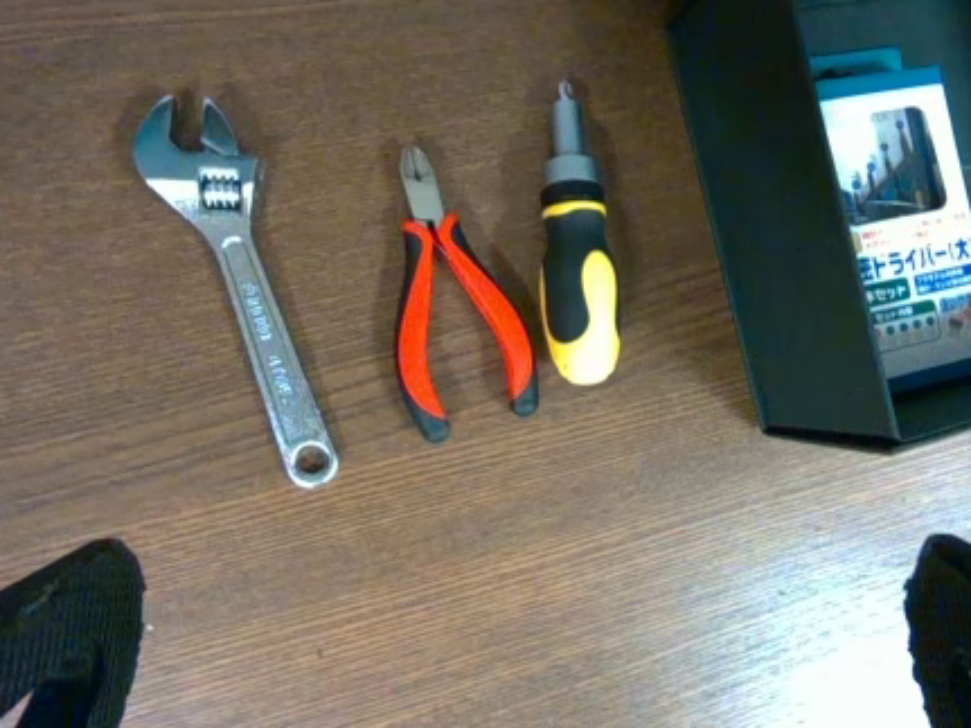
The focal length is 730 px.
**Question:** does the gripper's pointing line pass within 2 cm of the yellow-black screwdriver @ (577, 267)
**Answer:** No.

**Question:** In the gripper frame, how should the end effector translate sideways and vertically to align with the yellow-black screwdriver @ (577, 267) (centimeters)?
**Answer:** 1.3 cm to the right, 2.7 cm down.

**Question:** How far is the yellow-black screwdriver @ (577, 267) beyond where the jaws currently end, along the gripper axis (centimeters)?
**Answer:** Approximately 18.0 cm.

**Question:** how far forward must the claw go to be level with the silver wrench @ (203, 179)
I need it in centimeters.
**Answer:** Approximately 18.4 cm.

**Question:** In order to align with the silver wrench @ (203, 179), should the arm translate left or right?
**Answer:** Left.

